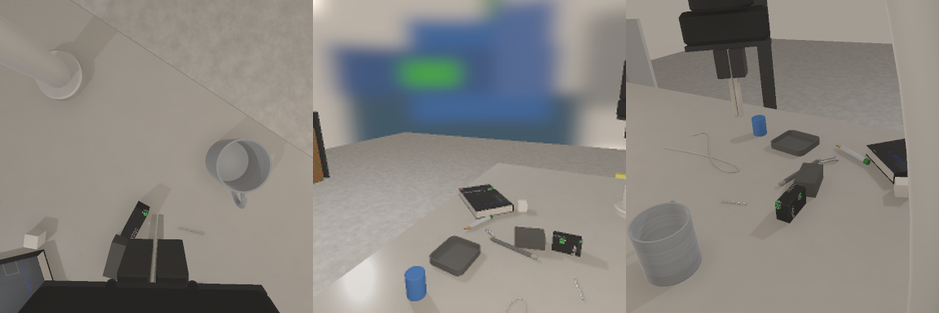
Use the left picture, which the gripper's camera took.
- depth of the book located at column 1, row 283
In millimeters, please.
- 398 millimeters
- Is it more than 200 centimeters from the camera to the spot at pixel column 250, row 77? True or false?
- False
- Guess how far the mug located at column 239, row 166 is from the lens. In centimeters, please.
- 37.9 centimeters
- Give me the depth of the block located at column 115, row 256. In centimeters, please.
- 37.5 centimeters
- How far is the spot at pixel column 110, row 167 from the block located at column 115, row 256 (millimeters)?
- 170 millimeters
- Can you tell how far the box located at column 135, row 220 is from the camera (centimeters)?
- 36.1 centimeters
